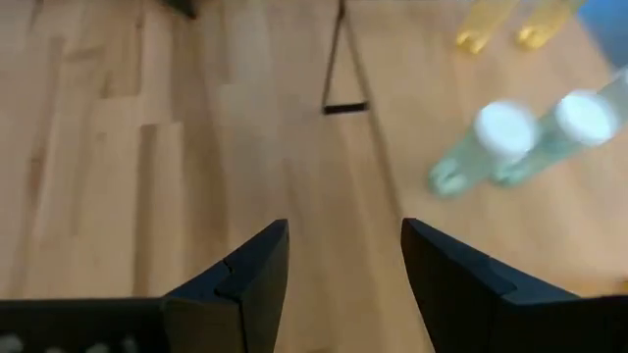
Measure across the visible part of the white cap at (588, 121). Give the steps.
Actual size ≈ 2.6 cm
Edges: (568, 94), (604, 142)
Size in the image = √((604 - 568)² + (142 - 94)²) = 60 px
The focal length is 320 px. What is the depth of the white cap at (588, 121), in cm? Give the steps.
Distance from the camera = focal length × actual size / size in the image = 320 × 2.6 / 60 = 13.9 cm
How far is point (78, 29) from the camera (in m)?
0.38
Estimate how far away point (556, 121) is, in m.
0.14
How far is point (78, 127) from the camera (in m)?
0.34
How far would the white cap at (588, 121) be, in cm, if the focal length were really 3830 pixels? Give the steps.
Distance from the camera = focal length × actual size / size in the image = 3830 × 2.6 / 60 = 166.0 cm
